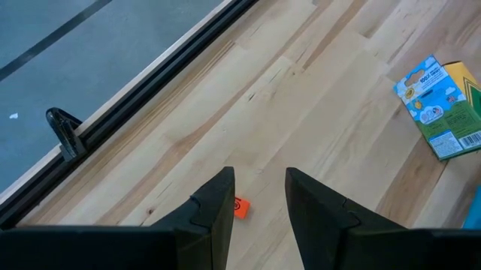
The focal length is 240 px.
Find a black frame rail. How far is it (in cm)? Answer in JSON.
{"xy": [31, 193], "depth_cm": 29.4}
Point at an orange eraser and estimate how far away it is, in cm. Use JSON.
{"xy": [241, 203], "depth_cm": 29.7}
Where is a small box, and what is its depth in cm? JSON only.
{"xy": [438, 92], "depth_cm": 29.4}
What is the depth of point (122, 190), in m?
0.307
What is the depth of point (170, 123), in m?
0.338
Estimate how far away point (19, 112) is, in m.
1.373
